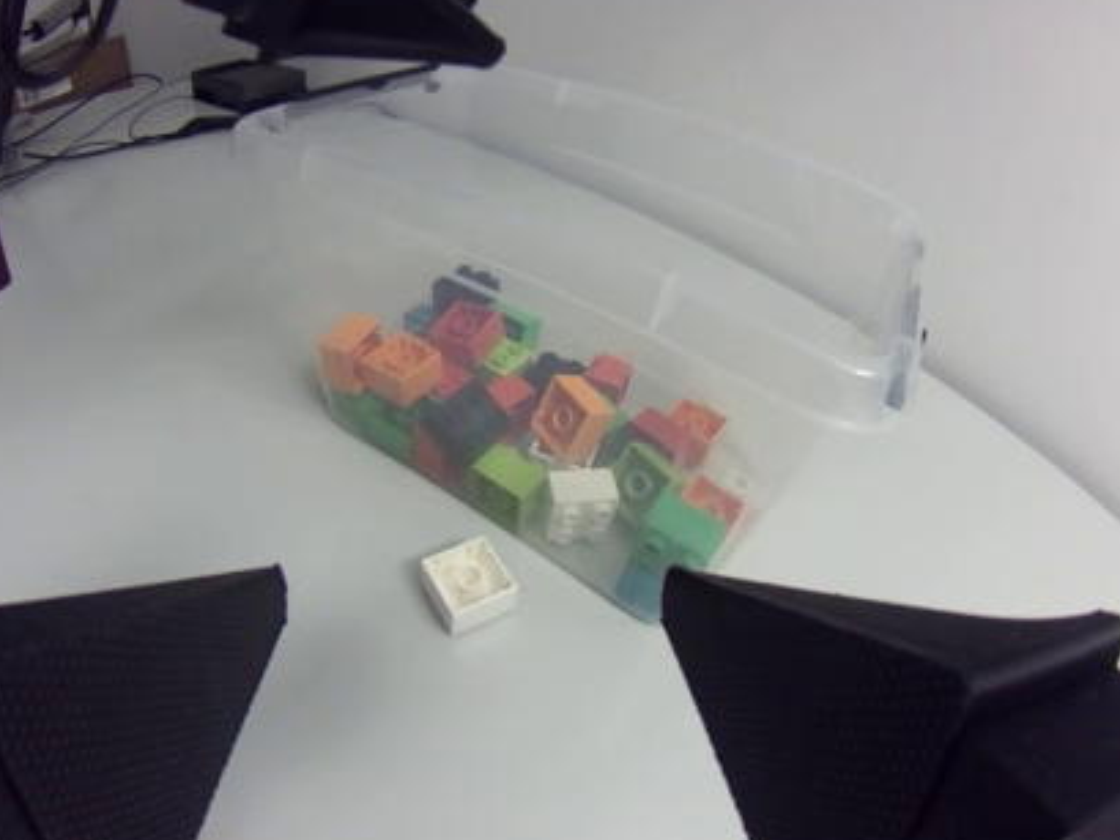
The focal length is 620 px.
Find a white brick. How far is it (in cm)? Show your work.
Pixel: (466, 589)
Edges: (450, 546), (488, 622)
Apparent span = √((488 - 450)² + (622 - 546)²) = 85 px
Actual span ≈ 3.8 cm
Distance = focal length × actual span / apparent span = 620 × 3.8 / 85 = 27.7 cm
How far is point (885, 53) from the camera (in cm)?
35.6
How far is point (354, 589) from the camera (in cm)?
28.1
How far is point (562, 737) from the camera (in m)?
0.234
